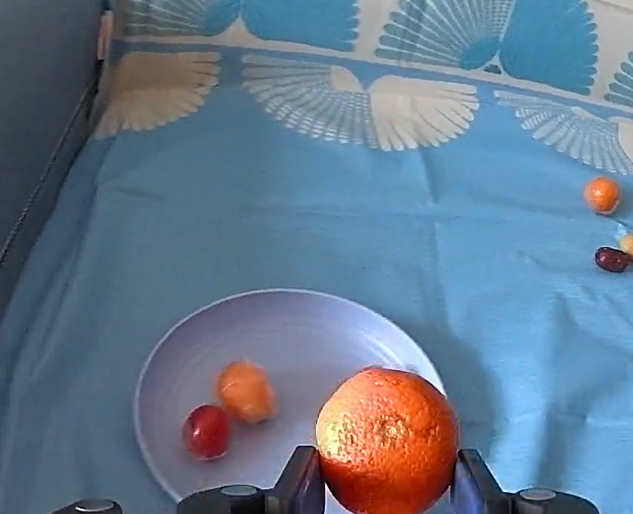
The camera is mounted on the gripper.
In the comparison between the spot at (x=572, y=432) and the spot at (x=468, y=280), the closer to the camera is the spot at (x=572, y=432).
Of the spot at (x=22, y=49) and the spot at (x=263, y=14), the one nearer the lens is the spot at (x=22, y=49).
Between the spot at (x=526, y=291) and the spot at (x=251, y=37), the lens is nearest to the spot at (x=526, y=291).
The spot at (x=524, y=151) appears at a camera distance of 68.7cm.
